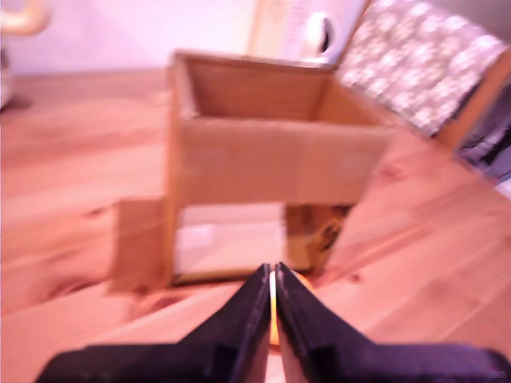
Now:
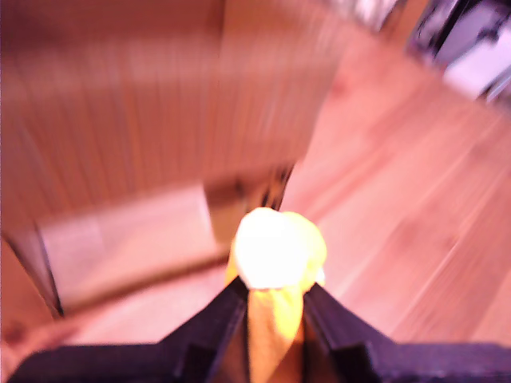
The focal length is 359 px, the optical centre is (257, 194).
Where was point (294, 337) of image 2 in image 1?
moved
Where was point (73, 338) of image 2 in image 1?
[179, 302]
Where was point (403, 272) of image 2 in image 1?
[432, 317]
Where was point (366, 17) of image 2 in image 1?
[420, 127]
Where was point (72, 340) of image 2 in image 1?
[178, 303]
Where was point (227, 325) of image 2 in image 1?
on the gripper
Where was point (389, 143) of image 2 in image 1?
[430, 221]
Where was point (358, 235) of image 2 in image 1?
[396, 283]
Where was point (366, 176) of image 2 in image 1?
[408, 242]
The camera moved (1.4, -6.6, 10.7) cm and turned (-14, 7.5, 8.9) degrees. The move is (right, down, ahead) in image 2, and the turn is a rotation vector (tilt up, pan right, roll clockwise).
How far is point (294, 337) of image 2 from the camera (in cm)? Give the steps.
Match in image 1: it moved, so can't triangulate
Depth by eye ≈ 9.4 cm
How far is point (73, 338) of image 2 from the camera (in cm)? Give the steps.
Match in image 1: (179, 302)
Lens distortion: small
Without the rotation = (179, 302) rotated by (14, -7.5, -8.9) degrees = (144, 228)
Disparity in y = 228 - 338 = -110 px
Pixels from centre = 228 - 194 = 34 px
Depth = (focal length · move down - pixels from centre · move ahead) / disparity = (359 · (-6.6) - 34 · 10.7) / (-110) = (-2369.4 - 363.8) / (-110) = -2733.2 / (-110) = 24.8 cm
